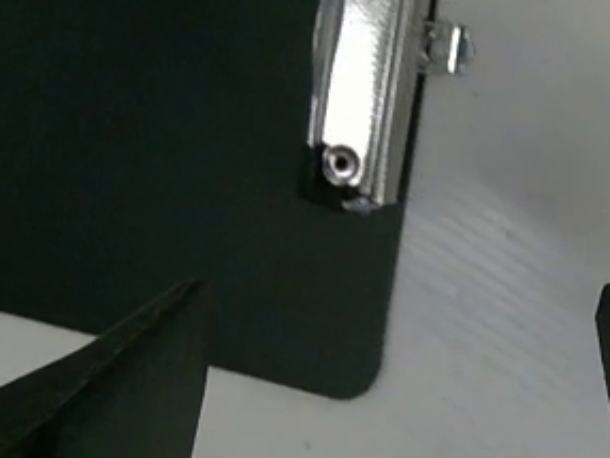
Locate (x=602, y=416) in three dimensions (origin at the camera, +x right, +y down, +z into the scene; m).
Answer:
(0.084, 0.053, 0.231)

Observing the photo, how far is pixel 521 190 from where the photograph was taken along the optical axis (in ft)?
0.726

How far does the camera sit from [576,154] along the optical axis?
0.701 ft

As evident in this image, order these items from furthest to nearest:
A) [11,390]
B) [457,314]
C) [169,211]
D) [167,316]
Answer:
1. [169,211]
2. [457,314]
3. [167,316]
4. [11,390]

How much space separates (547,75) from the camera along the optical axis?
0.211m

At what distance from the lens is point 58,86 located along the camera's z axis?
25.8 centimetres

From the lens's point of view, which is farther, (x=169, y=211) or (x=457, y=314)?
(x=169, y=211)

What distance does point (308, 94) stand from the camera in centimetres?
23.3

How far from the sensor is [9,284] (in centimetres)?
28.2

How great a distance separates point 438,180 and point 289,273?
0.053 m

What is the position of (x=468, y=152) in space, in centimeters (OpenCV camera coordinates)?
(4.4, -2.1, 22.3)

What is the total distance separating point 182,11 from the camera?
23.9 cm

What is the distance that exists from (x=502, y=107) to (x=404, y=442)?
10.5 cm

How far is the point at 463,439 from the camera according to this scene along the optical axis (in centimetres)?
24.6

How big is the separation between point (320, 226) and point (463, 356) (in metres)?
0.055

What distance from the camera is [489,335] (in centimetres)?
23.5

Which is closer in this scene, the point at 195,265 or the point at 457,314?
the point at 457,314

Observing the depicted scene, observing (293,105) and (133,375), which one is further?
(293,105)

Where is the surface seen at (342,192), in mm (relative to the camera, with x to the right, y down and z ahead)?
(11, -10, 235)

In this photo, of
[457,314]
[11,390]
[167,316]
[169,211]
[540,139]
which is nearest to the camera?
[11,390]

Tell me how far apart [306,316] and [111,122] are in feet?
0.265

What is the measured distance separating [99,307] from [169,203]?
0.144 ft

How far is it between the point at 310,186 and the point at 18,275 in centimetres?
10.5
